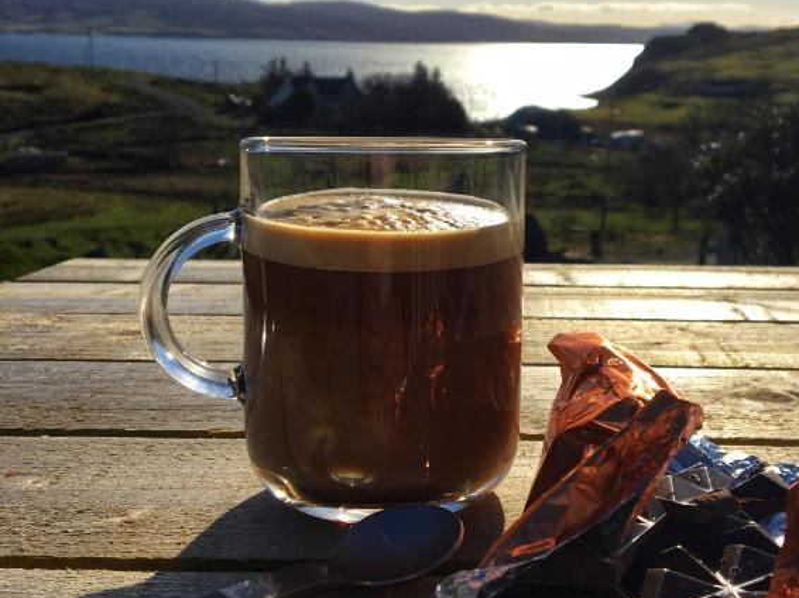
The clear glass rim — depth, in cm?
39.7cm
As seen in the photo, which lies farther from the camera: the spot at (92, 595) or the mug handle at (160, 313)?
the mug handle at (160, 313)
camera to the spot at (362, 243) distance pls
(Unit: cm)
38.1cm
How far away does the glass mug sit from the point where this was shot, in cm?
38.4cm
